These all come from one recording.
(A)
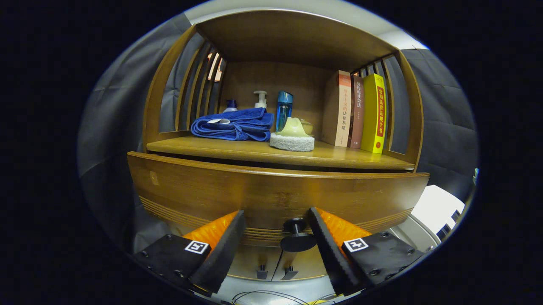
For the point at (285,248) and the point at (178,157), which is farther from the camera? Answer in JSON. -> {"value": "point at (178,157)"}
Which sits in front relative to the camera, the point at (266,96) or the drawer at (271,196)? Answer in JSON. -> {"value": "drawer at (271,196)"}
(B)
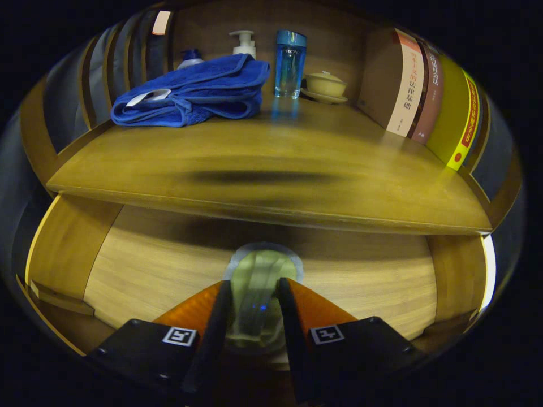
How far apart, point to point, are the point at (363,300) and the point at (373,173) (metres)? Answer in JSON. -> {"value_m": 0.153}
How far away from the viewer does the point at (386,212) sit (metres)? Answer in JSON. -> {"value_m": 0.097}
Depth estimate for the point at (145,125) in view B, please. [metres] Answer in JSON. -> {"value_m": 0.156}
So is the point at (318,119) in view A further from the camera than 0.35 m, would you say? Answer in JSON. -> {"value": true}
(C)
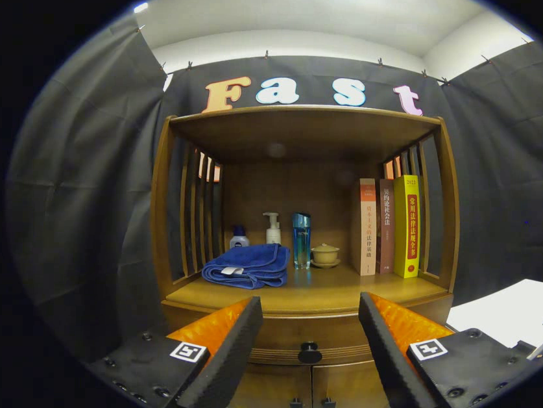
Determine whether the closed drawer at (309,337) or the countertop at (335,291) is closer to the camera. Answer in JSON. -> {"value": "closed drawer"}
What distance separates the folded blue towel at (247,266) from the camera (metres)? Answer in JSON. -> {"value_m": 0.446}
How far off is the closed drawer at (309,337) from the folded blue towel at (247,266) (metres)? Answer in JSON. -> {"value_m": 0.221}
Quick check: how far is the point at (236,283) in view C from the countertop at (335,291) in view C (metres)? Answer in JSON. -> {"value_m": 0.213}
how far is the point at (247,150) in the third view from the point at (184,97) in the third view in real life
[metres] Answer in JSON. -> {"value_m": 0.944}
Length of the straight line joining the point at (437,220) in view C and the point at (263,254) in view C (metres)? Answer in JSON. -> {"value_m": 0.851}
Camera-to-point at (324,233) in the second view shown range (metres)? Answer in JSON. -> {"value_m": 0.209}
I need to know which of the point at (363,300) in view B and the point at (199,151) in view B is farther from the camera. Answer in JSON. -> {"value": "point at (363,300) in view B"}
